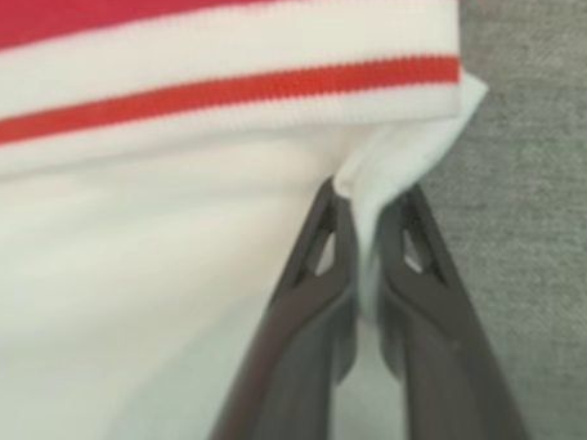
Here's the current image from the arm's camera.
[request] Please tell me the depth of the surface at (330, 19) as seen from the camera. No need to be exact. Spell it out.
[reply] Four inches
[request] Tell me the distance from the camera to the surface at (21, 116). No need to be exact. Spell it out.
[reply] Four inches
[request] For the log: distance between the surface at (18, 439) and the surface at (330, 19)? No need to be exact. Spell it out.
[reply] Four inches
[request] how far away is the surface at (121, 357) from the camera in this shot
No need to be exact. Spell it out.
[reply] Four inches
